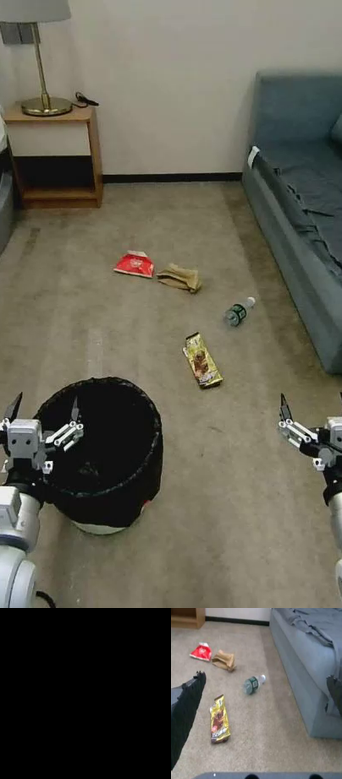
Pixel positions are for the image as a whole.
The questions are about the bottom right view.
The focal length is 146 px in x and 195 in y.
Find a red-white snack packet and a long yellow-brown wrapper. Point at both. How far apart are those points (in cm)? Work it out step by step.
Red-white snack packet: at (201, 652), depth ≈ 105.3 cm
Long yellow-brown wrapper: at (219, 719), depth ≈ 63.6 cm
Difference in the image plane ≈ 36.1 cm
Depth difference = 105.3 - 63.6 = 41.7 cm
Total distance = √(difference in the image plane² + depth difference²) = √(36.1² + 41.7²) = 55.2 cm
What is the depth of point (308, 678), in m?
0.63
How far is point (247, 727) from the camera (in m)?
0.64
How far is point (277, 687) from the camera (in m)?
0.88
